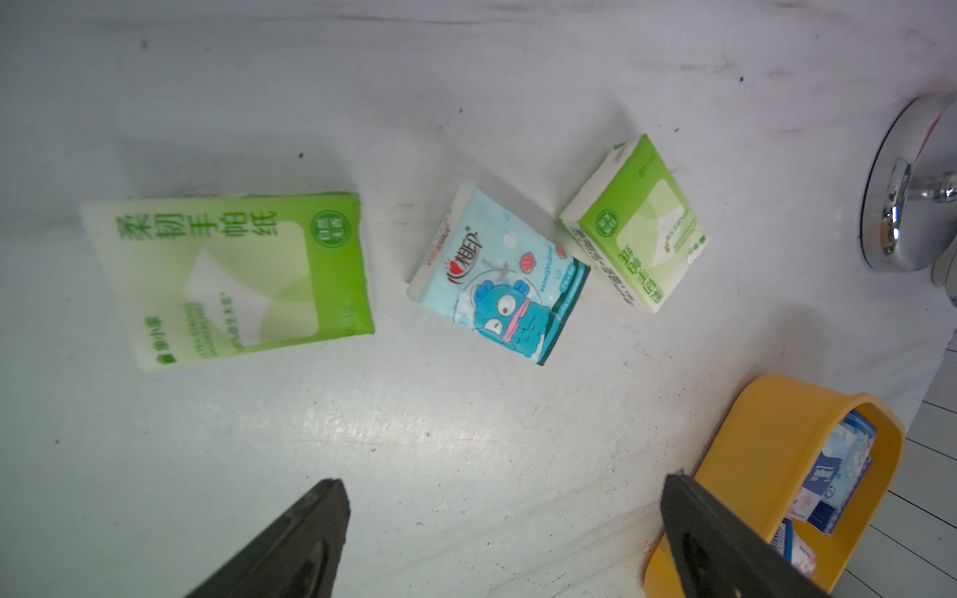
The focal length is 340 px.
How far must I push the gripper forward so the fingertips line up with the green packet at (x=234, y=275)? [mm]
38 mm

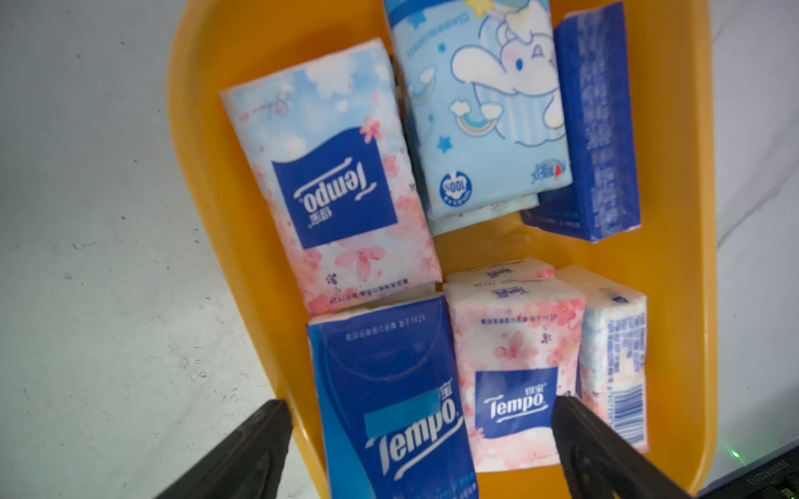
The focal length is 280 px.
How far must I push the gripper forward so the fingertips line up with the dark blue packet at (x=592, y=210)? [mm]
31 mm

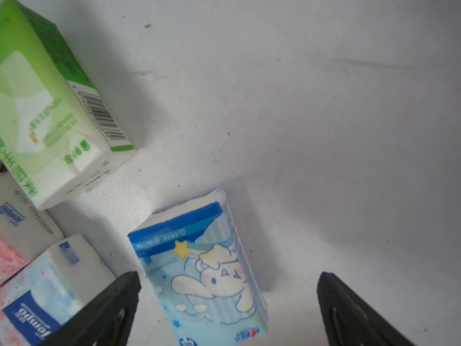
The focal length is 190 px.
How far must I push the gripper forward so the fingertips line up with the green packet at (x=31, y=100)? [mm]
25 mm

